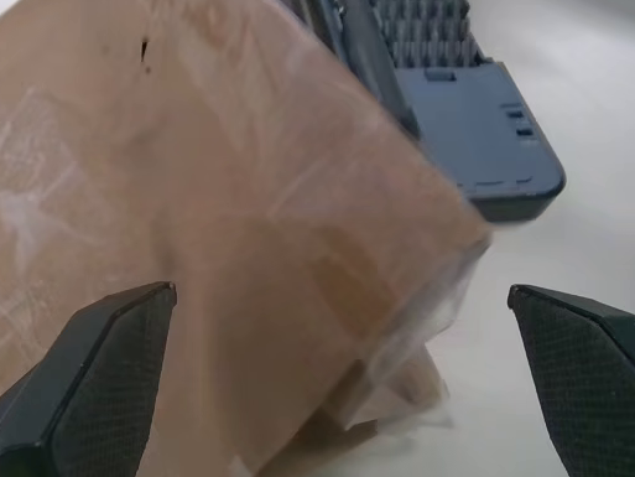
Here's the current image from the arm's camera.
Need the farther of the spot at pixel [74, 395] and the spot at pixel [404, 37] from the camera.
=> the spot at pixel [404, 37]
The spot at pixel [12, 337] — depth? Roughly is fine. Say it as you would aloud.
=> five inches
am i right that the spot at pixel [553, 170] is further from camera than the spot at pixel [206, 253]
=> yes
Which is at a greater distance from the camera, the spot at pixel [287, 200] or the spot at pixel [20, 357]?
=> the spot at pixel [20, 357]
